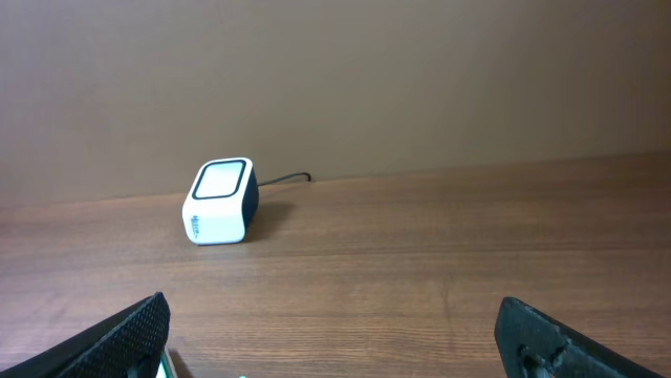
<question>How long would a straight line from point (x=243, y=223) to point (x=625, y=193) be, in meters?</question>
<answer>0.538 m.</answer>
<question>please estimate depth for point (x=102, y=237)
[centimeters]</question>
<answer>56.1 cm.</answer>
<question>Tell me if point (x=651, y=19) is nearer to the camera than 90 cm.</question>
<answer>Yes.</answer>
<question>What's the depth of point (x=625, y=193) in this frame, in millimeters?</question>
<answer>473 mm.</answer>
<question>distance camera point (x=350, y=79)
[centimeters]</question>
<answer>56.8 cm.</answer>
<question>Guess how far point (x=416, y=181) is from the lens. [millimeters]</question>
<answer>596 mm.</answer>
